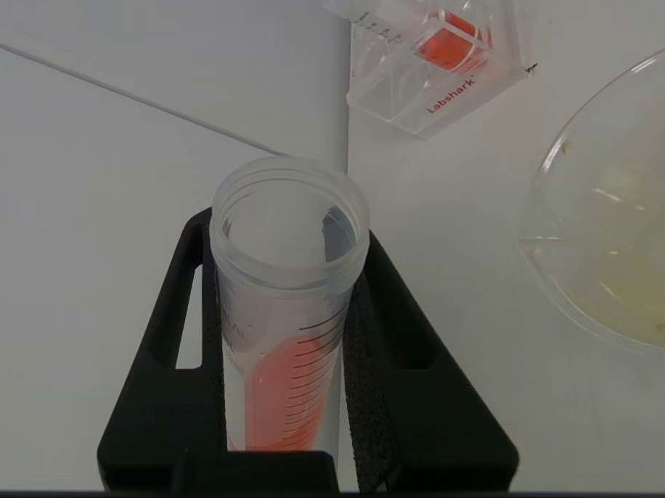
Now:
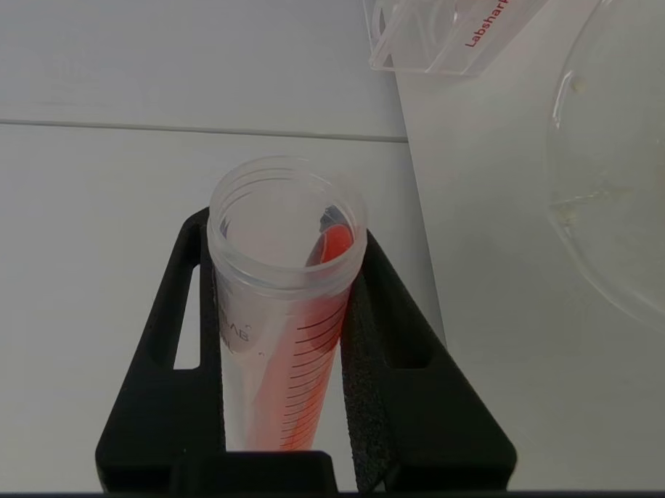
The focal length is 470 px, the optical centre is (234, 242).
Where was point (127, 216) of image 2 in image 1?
[72, 172]
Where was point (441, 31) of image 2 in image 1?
[412, 91]
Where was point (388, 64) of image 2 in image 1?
[361, 104]
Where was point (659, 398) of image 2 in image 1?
[515, 432]
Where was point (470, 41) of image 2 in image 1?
[431, 107]
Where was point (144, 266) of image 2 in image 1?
[79, 227]
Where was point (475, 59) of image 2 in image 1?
[430, 124]
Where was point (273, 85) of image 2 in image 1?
[241, 93]
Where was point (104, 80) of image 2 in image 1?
[80, 31]
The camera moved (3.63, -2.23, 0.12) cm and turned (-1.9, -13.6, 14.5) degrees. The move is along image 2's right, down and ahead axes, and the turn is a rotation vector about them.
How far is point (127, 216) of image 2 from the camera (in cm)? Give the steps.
Match in image 1: (72, 172)
Lens distortion: small
Without the rotation = (72, 172) rotated by (1.9, 13.6, -14.5) degrees = (175, 187)
Disparity in x = 175 - 127 = 48 px
Pixels from centre = 175 - 234 = -59 px
Depth = (focal length · move right - pixels from centre · move ahead) / disparity = (470 · 3.63 - (-59) · 0.12) / 48 = (1706.1 - (-7.08)) / 48 = 1713.18 / 48 = 35.7 cm
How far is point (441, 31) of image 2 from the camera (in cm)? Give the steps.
Match in image 1: (412, 91)
Lens distortion: small
Without the rotation = (412, 91) rotated by (1.9, 13.6, -14.5) degrees = (503, -6)
Disparity in x = 503 - 441 = 62 px
Pixels from centre = 503 - 234 = 269 px
Depth = (focal length · move right - pixels from centre · move ahead) / disparity = (470 · 3.63 - 269 · 0.12) / 62 = (1706.1 - 32.28) / 62 = 1673.82 / 62 = 27.0 cm
